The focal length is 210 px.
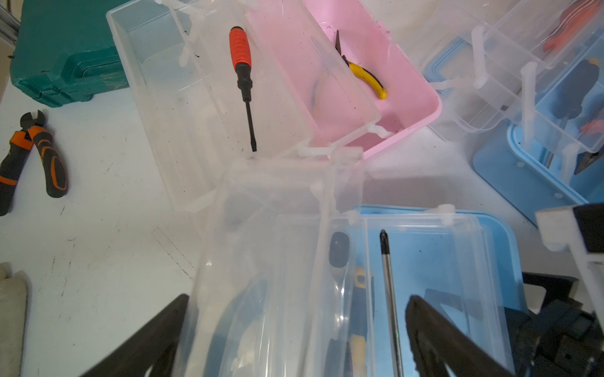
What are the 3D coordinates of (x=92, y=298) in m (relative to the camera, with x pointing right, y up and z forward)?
(-0.269, -0.134, 0.271)

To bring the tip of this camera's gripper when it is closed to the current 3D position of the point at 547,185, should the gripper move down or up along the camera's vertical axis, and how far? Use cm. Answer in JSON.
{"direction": "up", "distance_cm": 5.2}

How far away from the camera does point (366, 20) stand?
30.5cm

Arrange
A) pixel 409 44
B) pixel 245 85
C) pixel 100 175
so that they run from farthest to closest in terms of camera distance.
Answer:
pixel 409 44 > pixel 100 175 > pixel 245 85

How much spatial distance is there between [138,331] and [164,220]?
0.857ft

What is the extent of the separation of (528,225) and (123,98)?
623mm

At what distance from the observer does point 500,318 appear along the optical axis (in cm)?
18.0

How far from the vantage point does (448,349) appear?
0.069 m

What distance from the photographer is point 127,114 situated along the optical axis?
0.339 meters

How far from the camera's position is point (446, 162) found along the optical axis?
302 millimetres

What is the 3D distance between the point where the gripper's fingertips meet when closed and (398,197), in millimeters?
240

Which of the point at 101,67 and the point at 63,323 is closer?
the point at 63,323

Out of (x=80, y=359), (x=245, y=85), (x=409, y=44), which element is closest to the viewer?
(x=245, y=85)

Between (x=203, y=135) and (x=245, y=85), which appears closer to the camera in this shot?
(x=245, y=85)

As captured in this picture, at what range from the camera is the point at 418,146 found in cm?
31.0

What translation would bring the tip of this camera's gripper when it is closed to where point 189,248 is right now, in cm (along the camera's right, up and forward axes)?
(-15.0, -2.8, 18.8)

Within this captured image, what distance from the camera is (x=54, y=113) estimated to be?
1.129ft

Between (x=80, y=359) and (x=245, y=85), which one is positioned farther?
(x=80, y=359)

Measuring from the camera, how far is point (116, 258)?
283mm

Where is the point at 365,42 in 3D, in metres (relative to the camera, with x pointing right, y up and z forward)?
(0.098, 0.208, 0.325)

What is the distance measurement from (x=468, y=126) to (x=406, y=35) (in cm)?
17.8

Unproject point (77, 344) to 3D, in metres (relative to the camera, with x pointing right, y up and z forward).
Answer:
(-0.275, -0.181, 0.258)

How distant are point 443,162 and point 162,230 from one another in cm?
40.5

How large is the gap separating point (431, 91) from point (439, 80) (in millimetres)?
113

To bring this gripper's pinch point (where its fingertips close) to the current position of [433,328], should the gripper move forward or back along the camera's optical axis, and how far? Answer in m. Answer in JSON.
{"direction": "back", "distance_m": 0.020}

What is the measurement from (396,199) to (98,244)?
0.412m

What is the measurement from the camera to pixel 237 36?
0.737 ft
